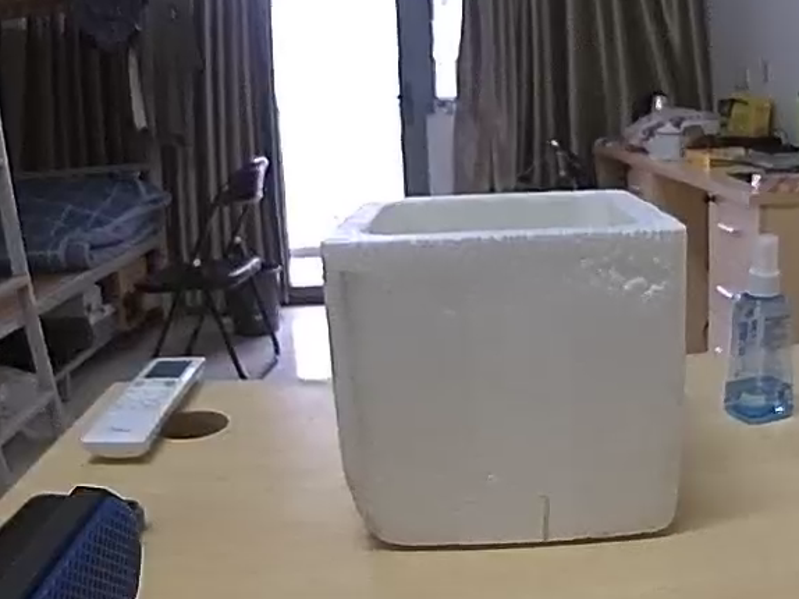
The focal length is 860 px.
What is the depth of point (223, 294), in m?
3.183
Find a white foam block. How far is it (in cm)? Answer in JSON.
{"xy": [503, 337], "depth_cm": 40.2}
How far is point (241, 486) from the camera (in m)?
0.497
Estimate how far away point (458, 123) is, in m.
3.911
